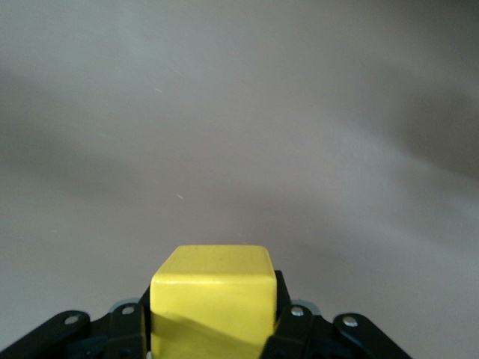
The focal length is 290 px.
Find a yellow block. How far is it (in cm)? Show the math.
Location: (213, 292)
Opposite edges: (150, 302), (275, 302)
Apparent size = 275 − 150 = 125 px
Actual size ≈ 4.9 cm
Depth = focal length × actual size ÷ apparent size = 290 × 4.9 ÷ 125 = 11.4 cm
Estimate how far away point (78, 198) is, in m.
0.40
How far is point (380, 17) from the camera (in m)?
0.36
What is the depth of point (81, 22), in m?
0.36
